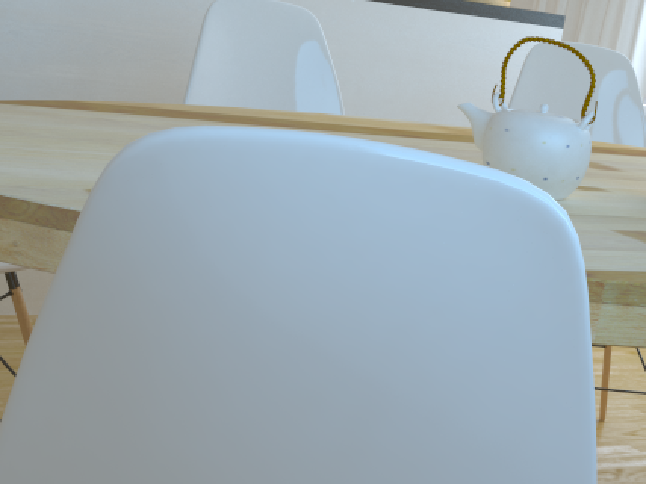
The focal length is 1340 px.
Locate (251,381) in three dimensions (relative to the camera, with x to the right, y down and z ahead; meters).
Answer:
(-0.04, 0.08, 0.76)

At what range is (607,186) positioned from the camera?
202 centimetres

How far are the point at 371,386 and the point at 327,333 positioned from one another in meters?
0.04

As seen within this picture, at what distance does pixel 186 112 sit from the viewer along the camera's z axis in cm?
214

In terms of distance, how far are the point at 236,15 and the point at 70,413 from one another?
205 centimetres

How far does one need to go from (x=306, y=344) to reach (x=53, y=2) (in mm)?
2705

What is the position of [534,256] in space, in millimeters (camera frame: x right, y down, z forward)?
(116, 8, 729)

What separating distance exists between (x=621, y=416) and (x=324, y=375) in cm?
272

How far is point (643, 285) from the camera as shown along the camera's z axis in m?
1.34

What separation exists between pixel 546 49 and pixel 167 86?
100 cm

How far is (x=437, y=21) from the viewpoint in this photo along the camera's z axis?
12.6 ft

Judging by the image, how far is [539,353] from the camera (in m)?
0.76

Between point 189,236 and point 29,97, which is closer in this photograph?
point 189,236

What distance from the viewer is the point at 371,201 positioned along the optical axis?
716 mm

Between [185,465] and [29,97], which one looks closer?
[185,465]

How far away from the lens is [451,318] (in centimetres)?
74

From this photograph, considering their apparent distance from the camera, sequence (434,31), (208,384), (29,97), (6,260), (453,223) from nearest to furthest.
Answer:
(453,223) < (208,384) < (6,260) < (29,97) < (434,31)

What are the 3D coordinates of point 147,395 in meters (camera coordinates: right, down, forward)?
(-0.10, 0.09, 0.78)

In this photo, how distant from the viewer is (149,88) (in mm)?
3469

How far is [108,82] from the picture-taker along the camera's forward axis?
3412mm

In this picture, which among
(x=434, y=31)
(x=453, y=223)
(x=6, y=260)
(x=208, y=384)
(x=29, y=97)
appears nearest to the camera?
(x=453, y=223)

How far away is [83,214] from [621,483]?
2.33 metres

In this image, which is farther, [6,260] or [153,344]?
[6,260]
